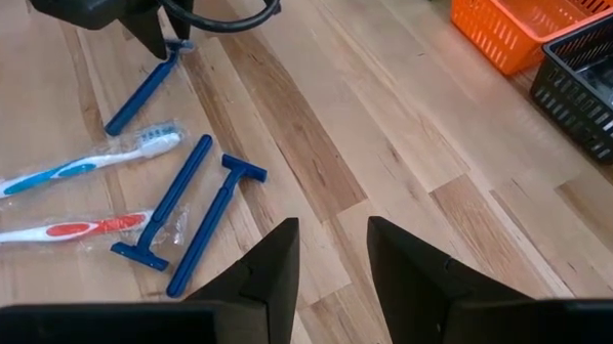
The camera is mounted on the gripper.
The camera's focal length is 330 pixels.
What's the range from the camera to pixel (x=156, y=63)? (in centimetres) approximately 33.4 cm
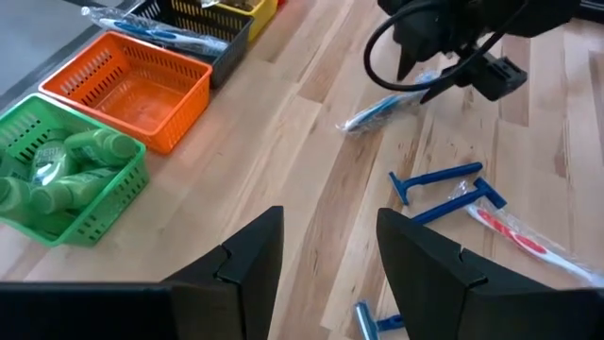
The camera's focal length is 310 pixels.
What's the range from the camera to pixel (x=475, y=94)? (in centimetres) approximately 42.9 cm
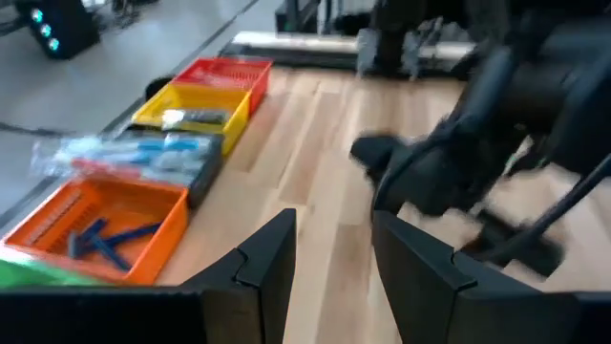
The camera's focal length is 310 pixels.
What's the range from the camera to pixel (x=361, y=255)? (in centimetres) approximately 34.6 cm
